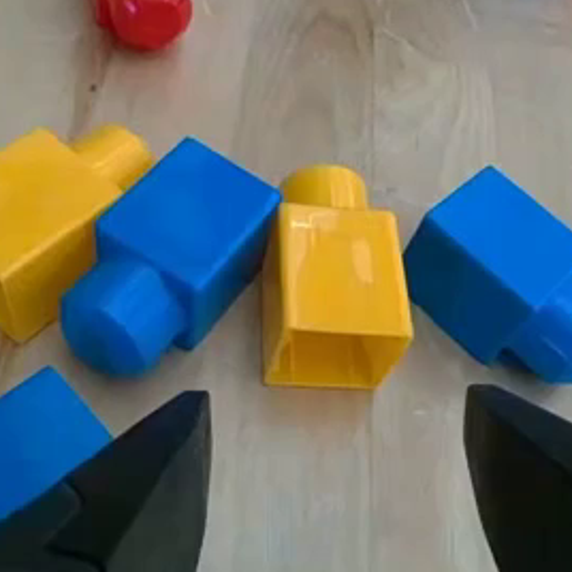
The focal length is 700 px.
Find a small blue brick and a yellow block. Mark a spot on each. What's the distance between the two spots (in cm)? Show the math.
Small blue brick: pixel (498, 257), depth ≈ 17.8 cm
Yellow block: pixel (9, 218), depth ≈ 16.0 cm
Difference across the image ≈ 11.9 cm
Depth difference = 17.8 − 16.0 = 1.8 cm
Distance = √(difference across the image² + depth difference²) = √(11.9² + 1.8²) = 12.0 cm
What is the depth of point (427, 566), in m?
0.164
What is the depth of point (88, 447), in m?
0.134
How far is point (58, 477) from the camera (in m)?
0.130
